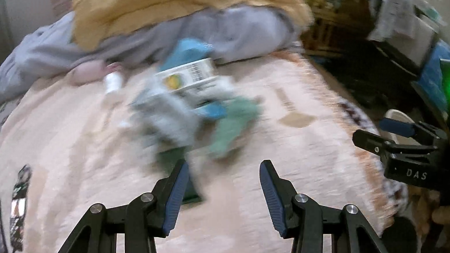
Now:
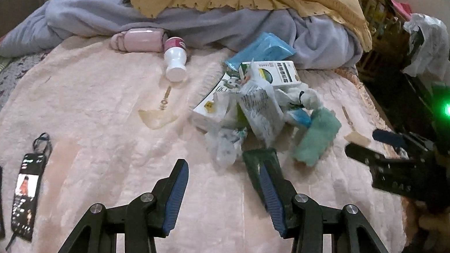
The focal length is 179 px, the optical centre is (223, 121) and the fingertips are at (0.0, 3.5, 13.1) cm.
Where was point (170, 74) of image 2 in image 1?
[106, 98]
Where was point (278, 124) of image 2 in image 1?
[189, 122]
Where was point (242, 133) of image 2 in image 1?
[157, 137]
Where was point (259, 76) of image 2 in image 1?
[157, 84]
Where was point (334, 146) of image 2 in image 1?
[262, 132]
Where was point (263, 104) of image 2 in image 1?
[163, 107]
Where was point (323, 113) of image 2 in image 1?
[235, 101]
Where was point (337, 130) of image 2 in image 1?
[256, 115]
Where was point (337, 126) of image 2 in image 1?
[254, 112]
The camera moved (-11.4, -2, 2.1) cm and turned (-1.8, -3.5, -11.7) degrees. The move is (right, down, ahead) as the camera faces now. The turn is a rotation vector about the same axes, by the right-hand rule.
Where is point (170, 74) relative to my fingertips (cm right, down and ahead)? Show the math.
Same point in image 1: (106, 98)
Lens distortion: too large to triangulate
Depth by eye ≈ 31.9 cm
Right of the camera ≈ -10.0 cm
Down from the camera ≈ -9.0 cm
Offset = (right, down, depth) − fingertips = (-10.0, -9.0, 31.9) − (0.0, 3.5, 13.1) = (-10.0, -12.5, 18.8) cm
Between the fingers? no
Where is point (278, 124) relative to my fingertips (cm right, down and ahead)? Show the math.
Same point in image 1: (189, 122)
Lens distortion: small
With the camera's turn undone = (189, 122) rotated by (1.8, 3.5, 11.7) degrees = (201, 111)
Parallax in x = 201 − 278 = -77 px
Pixels from centre = 201 − 223 = -22 px
Depth = (focal length × move right − pixels from centre × move ahead) ÷ parallax = (179 × (-11.4) − (-22) × 2.1) ÷ (-77) = (-2040.6 − (-46.2)) ÷ (-77) = -1994.4 ÷ (-77) = 25.9 cm
Right of the camera ≈ 8.2 cm
Down from the camera ≈ 0.4 cm
Offset = (right, down, depth) − fingertips = (8.2, 0.4, 25.9) − (0.0, 3.5, 13.1) = (8.2, -3.1, 12.8) cm
Between the fingers? no
